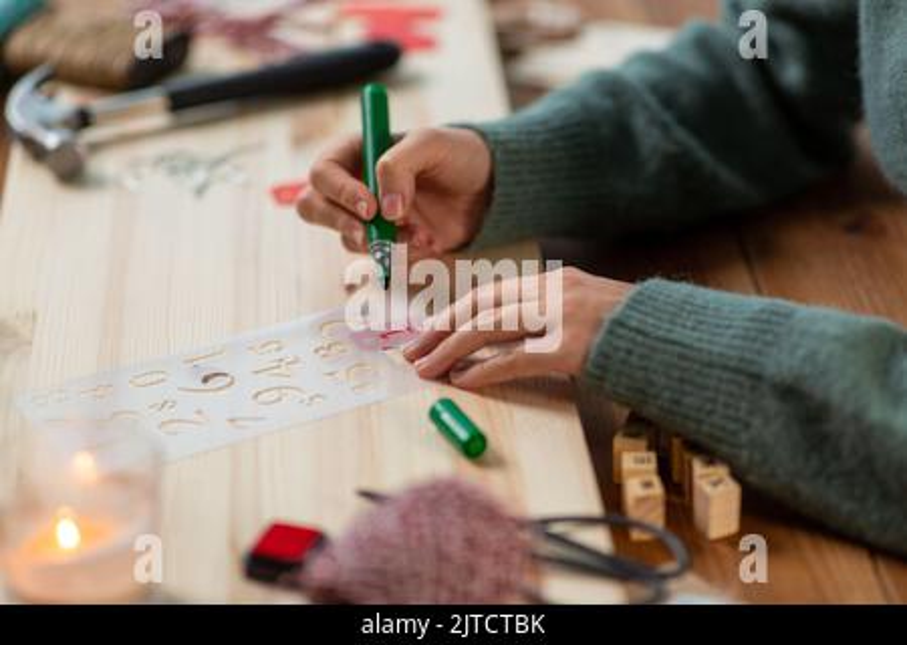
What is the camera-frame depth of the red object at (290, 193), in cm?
109.9
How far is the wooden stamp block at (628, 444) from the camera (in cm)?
80.2
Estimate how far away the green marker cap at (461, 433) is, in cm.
79.3
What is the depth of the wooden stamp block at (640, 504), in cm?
75.4
